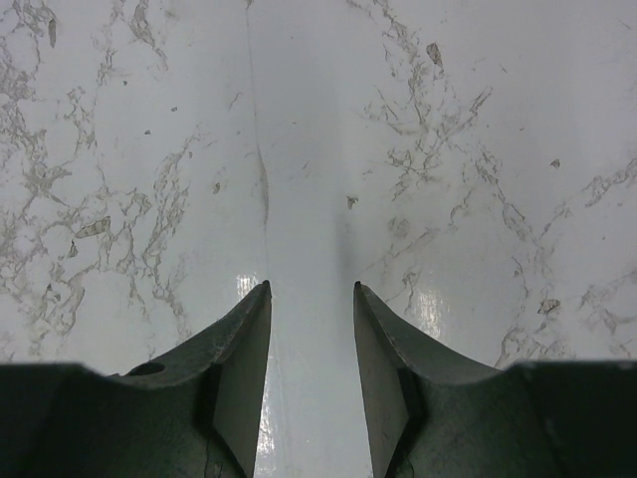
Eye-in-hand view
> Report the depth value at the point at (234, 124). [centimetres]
That's 24.3 cm.
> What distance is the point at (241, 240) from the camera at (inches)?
Estimated at 9.4 in.
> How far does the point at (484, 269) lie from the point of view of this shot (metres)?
Estimated at 0.224 m.
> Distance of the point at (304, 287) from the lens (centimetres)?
It's 23.5 cm away.
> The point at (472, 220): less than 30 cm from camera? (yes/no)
yes
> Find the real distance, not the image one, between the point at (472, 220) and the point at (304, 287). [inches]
They're about 4.2 in apart.
